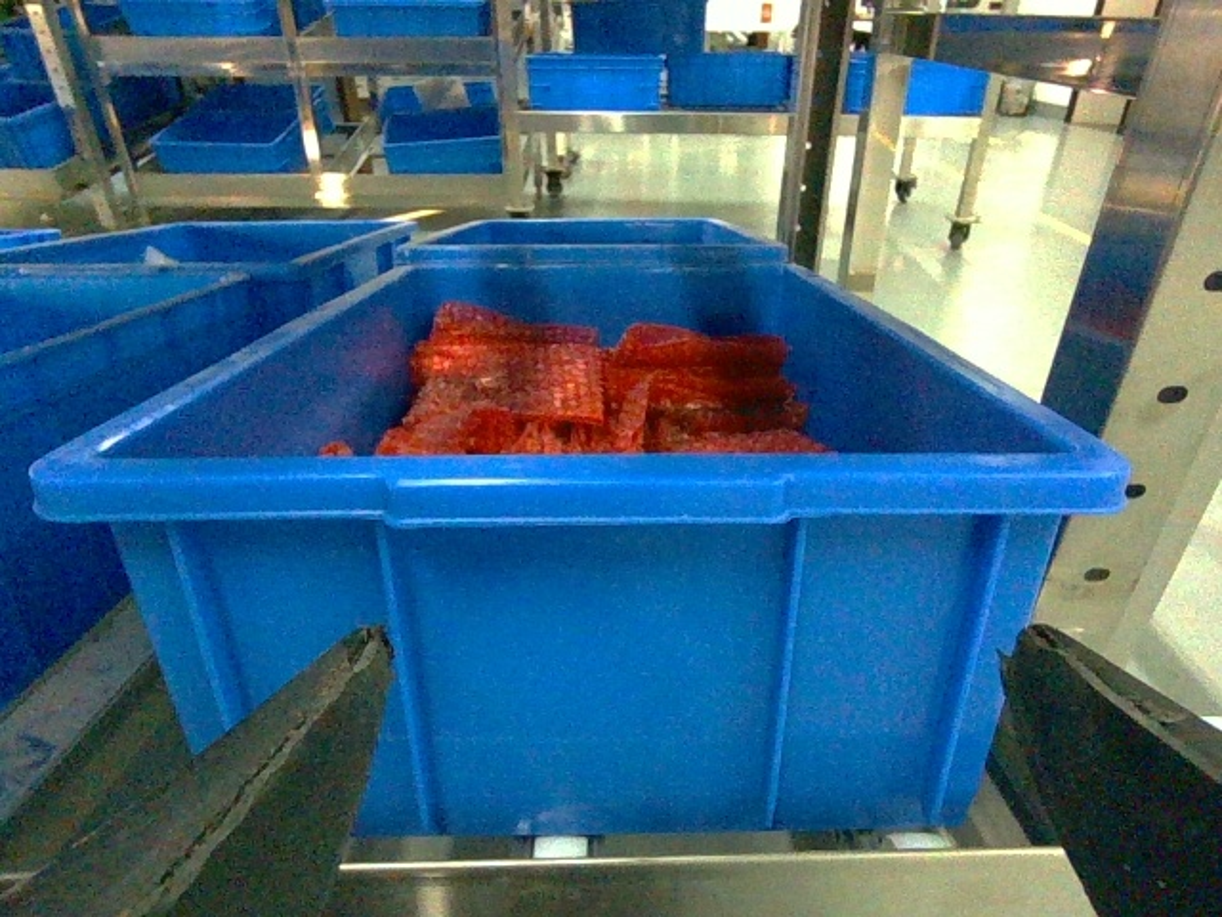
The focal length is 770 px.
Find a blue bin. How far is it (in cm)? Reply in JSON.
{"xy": [575, 497], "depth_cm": 22.8}
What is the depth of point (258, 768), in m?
0.07
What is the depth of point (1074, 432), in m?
0.27
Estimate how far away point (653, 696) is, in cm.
27.7
